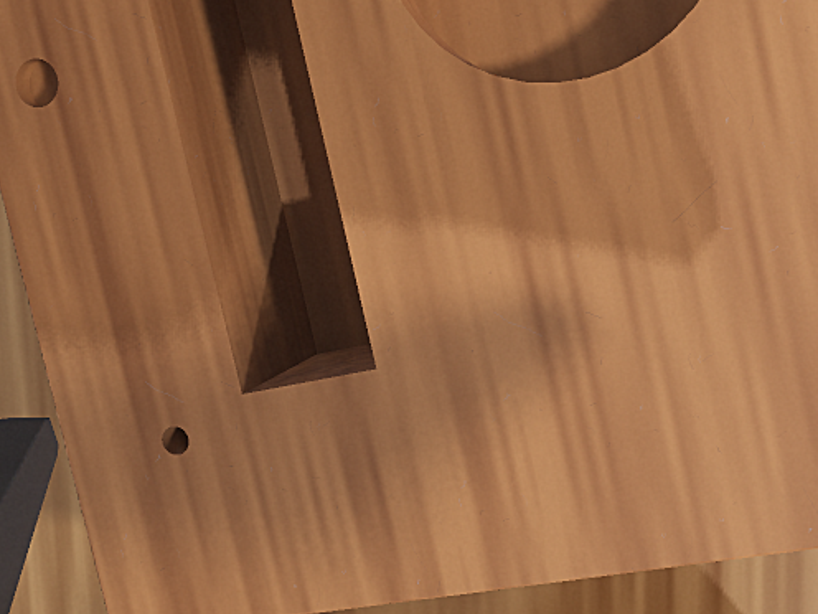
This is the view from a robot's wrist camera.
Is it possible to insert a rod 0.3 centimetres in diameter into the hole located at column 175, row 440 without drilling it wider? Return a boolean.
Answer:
True
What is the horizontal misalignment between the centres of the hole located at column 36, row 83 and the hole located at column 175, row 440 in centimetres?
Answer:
6.2 centimetres.
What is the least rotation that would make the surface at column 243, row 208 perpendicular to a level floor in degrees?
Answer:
0 degrees.
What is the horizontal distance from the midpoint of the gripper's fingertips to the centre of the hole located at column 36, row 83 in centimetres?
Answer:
8.8 centimetres.
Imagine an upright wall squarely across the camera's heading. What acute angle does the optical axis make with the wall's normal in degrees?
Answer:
73 degrees.
